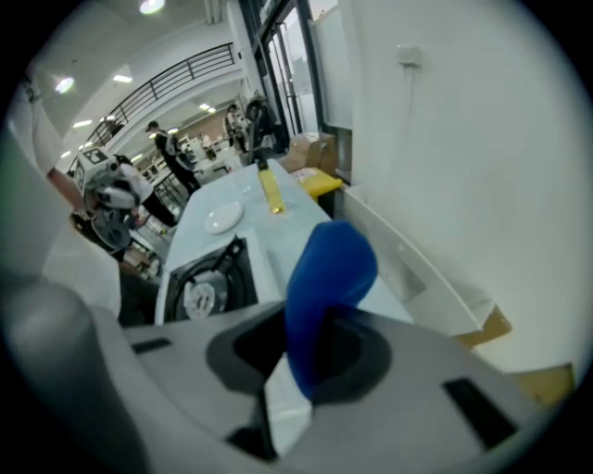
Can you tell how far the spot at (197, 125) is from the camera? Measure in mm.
3458 millimetres or so.
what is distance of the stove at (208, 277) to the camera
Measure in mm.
Around 227 millimetres.
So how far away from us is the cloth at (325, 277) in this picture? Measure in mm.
It's 78 millimetres away.
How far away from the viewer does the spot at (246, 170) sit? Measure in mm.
Close to 804 millimetres.
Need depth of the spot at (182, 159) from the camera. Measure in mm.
Looks like 2340 millimetres.
